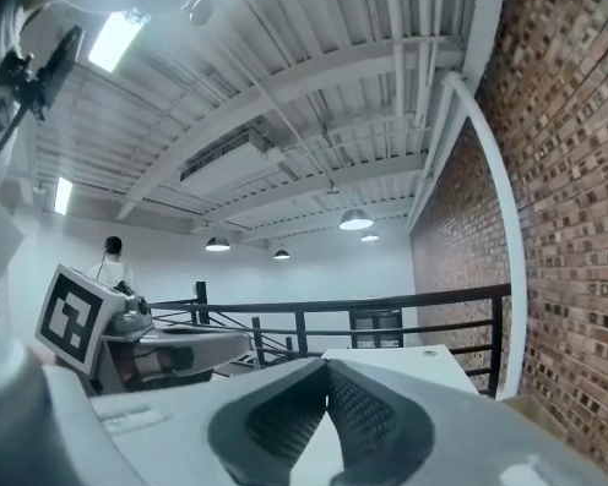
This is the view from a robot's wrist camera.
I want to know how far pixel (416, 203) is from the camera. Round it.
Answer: Pixel (416, 203) sits about 348 cm away.
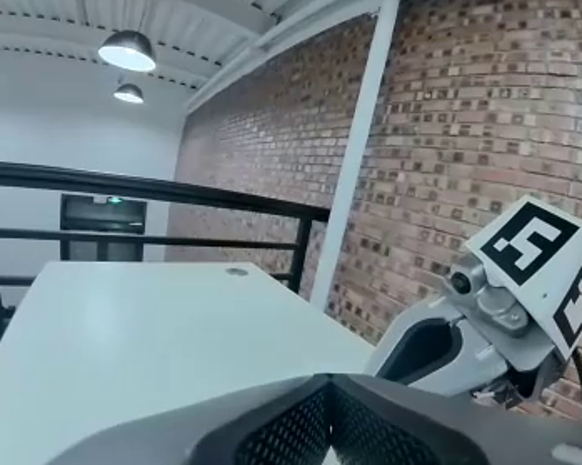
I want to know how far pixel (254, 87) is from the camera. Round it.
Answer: Pixel (254, 87) sits about 267 cm away.
